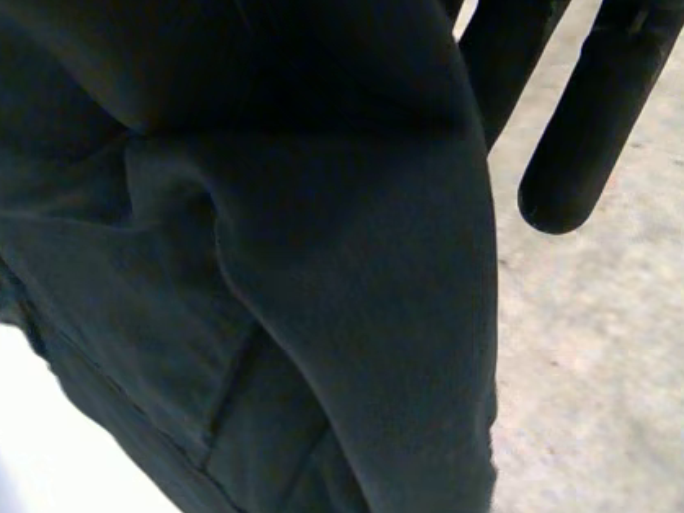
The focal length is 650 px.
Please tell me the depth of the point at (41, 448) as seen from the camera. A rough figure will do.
Roughly 34cm.

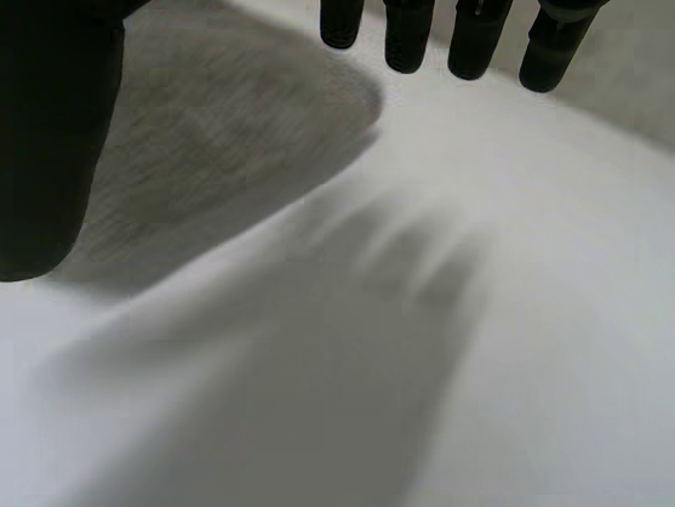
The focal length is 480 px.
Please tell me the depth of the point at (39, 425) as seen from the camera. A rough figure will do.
Roughly 12cm.

